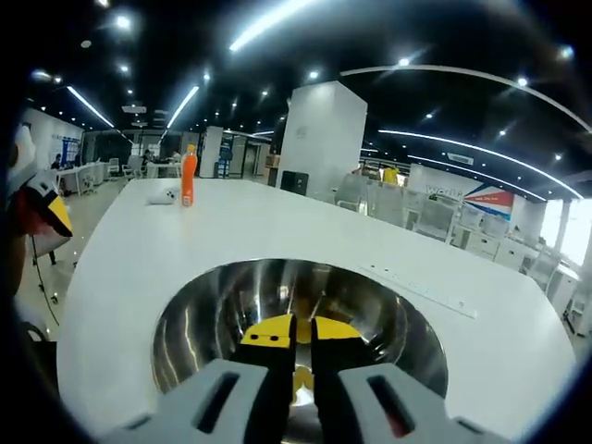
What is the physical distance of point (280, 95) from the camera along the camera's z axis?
12.000 feet

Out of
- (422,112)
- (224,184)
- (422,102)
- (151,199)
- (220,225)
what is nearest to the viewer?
(220,225)

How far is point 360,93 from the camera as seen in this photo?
310.7 centimetres

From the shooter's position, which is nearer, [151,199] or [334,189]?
[151,199]

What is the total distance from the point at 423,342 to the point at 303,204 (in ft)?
3.115

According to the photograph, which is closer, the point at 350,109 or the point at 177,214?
the point at 177,214

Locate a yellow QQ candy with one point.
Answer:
(301,377)

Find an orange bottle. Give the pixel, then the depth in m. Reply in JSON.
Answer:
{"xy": [189, 178], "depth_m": 0.614}

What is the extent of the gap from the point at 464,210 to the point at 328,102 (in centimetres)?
250.5

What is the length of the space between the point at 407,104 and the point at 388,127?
4.730 ft

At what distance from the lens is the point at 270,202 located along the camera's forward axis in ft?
3.115

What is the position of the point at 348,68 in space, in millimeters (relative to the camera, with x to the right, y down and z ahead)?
(676, -2458, 2331)

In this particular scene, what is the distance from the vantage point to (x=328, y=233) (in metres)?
0.617

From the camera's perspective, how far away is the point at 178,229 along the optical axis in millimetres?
431

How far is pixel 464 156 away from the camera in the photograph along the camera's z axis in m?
4.352

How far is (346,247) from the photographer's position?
0.524m

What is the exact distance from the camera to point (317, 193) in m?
2.994

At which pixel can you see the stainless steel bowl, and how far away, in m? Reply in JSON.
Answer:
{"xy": [213, 310], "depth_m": 0.135}

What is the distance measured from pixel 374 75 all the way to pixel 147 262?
354.6 cm

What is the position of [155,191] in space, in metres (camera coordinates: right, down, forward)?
(-0.788, -0.165, 0.794)
